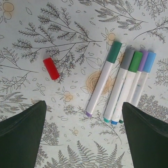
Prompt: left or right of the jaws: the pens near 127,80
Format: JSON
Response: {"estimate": "right"}

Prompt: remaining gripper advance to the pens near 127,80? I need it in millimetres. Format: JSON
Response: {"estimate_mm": 71}

